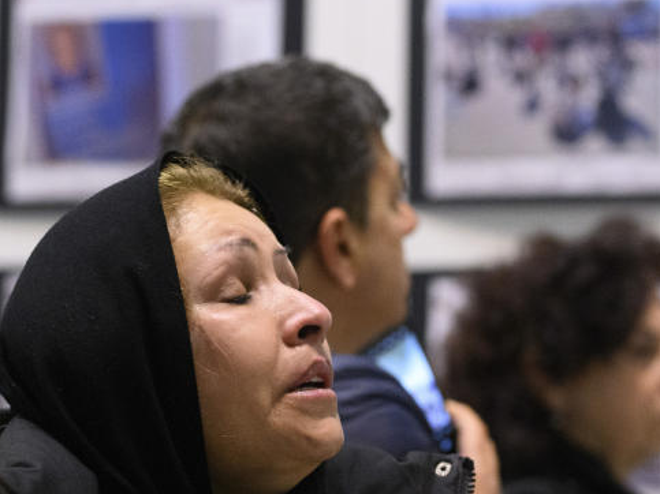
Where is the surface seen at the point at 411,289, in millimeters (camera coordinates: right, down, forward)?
(184, 97, 3437)

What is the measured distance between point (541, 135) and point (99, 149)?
3.33 feet

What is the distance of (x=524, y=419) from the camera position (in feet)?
9.84

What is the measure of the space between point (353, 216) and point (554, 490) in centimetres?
83

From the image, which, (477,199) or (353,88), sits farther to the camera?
(477,199)

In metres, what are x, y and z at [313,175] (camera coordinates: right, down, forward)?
(-0.02, -0.10, 2.19)

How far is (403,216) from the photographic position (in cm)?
229

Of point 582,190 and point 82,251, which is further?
point 582,190

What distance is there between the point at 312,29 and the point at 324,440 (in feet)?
6.51

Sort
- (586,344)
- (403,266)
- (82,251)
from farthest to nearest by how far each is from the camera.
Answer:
(586,344)
(403,266)
(82,251)

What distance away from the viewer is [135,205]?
65.3 inches

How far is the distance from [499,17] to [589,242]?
596 millimetres

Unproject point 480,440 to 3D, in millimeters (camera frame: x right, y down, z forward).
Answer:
(224, 288, 2276)

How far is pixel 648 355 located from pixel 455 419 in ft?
2.77

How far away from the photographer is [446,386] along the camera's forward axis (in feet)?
10.3

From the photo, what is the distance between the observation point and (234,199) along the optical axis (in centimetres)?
182

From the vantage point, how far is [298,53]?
3513 millimetres

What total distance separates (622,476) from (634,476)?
320 mm

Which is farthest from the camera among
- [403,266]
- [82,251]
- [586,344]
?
[586,344]

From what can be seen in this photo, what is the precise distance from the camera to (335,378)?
6.76 feet

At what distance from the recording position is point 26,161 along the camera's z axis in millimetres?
3597

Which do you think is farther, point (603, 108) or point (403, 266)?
point (603, 108)

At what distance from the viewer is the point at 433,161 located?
3.42 meters
